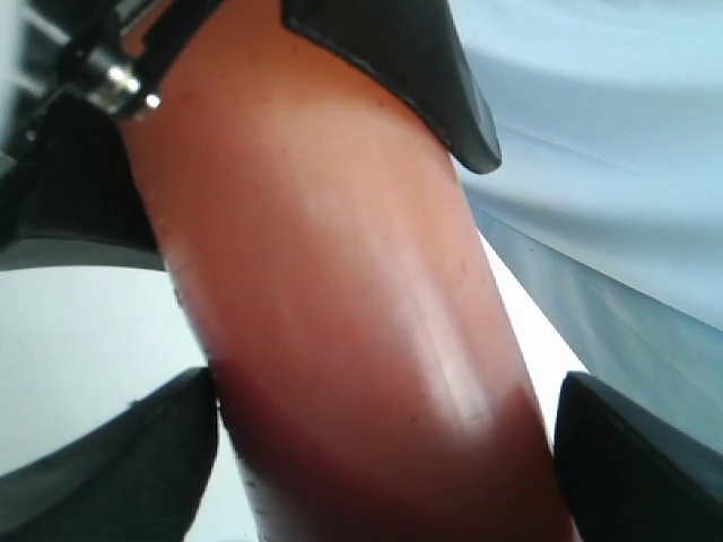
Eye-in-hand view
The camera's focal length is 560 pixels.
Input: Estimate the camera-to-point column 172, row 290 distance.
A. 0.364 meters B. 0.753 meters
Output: A
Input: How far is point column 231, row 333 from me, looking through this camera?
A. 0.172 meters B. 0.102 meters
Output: B
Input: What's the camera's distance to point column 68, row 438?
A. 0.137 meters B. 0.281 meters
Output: B
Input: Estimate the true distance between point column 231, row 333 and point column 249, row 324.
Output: 0.005 meters
